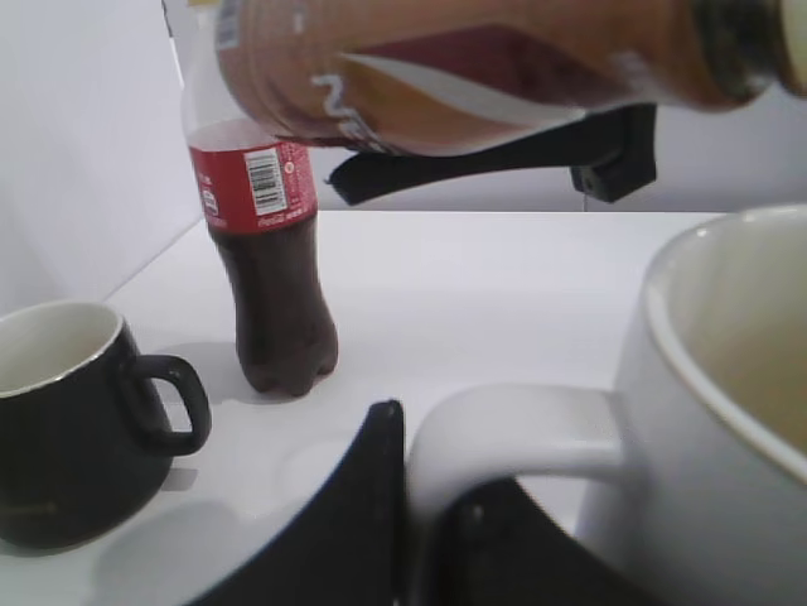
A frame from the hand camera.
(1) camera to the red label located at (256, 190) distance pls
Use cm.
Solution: 31.1 cm
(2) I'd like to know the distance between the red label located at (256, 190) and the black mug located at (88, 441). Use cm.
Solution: 13.8 cm
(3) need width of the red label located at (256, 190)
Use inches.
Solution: 2.3 in
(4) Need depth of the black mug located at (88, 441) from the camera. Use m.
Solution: 0.278 m
